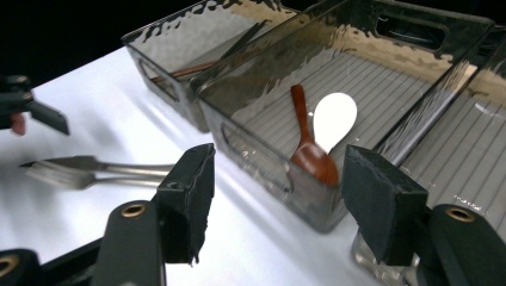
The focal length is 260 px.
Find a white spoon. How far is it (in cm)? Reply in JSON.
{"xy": [335, 107], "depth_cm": 27.6}
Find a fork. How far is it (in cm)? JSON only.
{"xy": [74, 179], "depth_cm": 28.4}
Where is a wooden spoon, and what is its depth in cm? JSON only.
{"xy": [312, 157], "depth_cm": 22.9}
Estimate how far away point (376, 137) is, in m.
0.27
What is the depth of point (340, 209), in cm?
19.6
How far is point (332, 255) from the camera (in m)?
0.20
